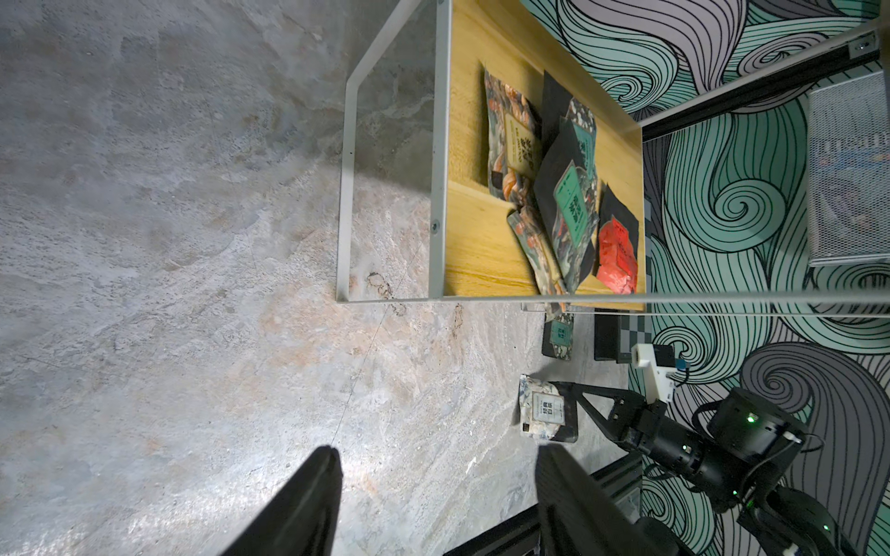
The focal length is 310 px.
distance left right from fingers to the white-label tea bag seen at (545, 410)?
right: 15.6 centimeters
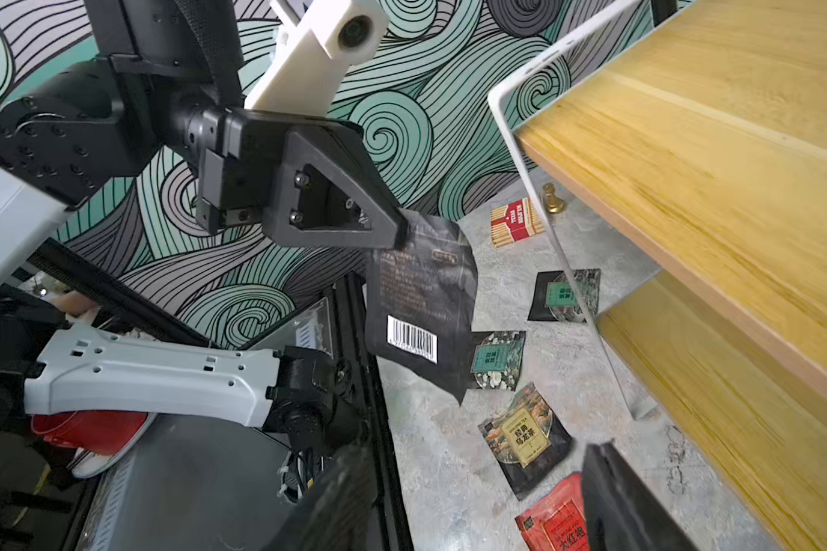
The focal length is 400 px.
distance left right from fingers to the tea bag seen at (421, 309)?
left: 2.7 centimeters
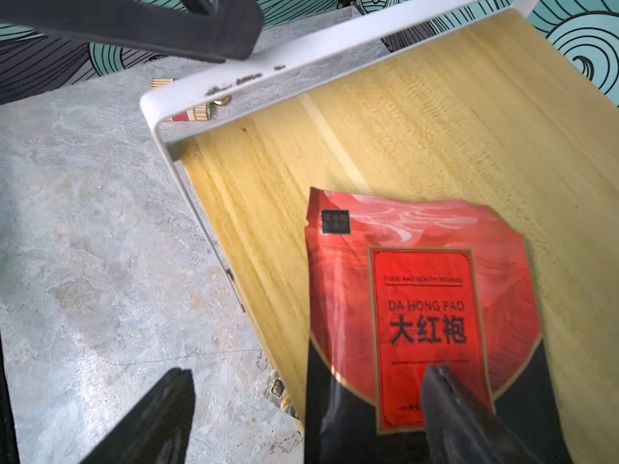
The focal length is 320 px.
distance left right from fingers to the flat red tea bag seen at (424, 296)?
right: 3.6 centimeters
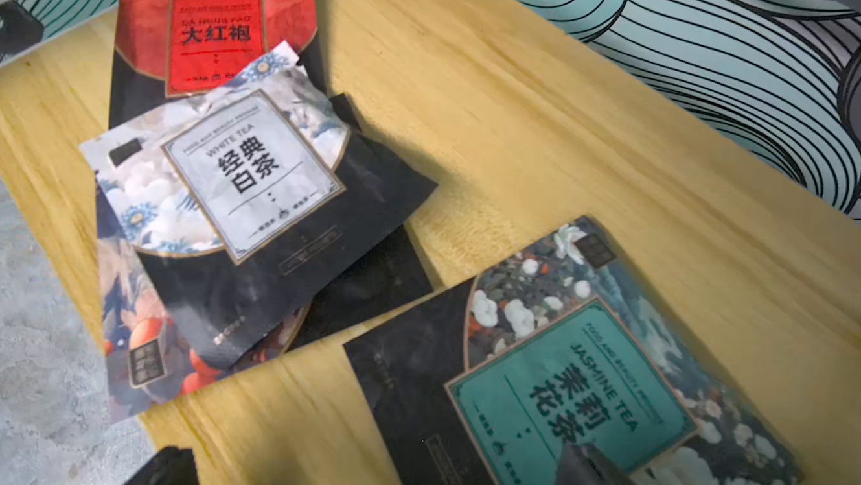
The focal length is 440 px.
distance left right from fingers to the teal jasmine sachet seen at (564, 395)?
right: 5.1 centimeters
